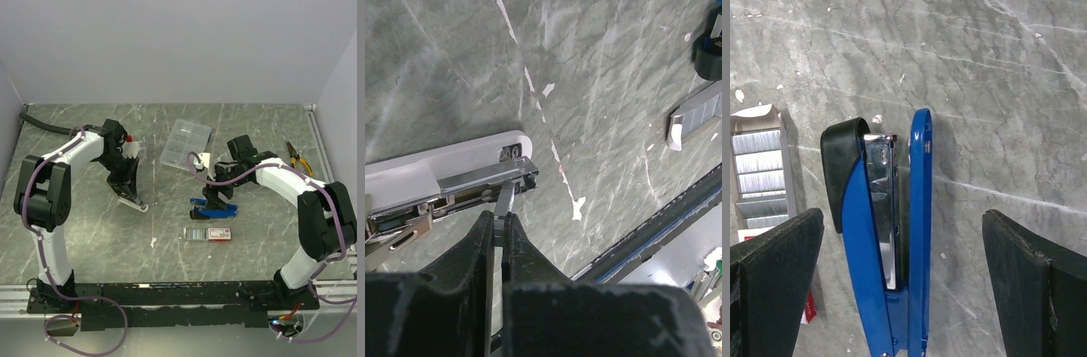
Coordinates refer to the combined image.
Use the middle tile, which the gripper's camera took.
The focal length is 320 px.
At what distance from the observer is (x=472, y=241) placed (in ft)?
0.334

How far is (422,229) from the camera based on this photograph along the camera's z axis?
14.1 cm

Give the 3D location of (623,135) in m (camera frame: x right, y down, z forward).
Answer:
(0.061, -0.034, 0.255)

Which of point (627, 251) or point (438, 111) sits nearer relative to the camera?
point (438, 111)

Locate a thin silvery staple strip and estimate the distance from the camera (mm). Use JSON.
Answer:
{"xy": [505, 199], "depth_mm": 155}

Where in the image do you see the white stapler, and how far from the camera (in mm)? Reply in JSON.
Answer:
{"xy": [416, 169], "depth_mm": 151}

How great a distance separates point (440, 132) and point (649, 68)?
147 millimetres

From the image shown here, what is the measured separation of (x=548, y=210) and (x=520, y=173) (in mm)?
98

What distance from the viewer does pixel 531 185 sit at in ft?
0.582

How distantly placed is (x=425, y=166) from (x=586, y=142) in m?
0.121

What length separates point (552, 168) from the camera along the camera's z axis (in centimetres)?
23.0

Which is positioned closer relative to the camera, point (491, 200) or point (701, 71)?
point (491, 200)

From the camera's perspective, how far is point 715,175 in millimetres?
431

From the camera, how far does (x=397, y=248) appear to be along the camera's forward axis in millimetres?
133

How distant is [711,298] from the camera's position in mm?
1026

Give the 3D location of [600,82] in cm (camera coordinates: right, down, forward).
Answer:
(3.5, -6.0, 20.4)

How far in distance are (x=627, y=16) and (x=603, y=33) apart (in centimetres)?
1.7

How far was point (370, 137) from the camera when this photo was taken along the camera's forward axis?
0.458ft

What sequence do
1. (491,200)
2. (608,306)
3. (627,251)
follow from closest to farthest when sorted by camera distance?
(608,306) → (491,200) → (627,251)
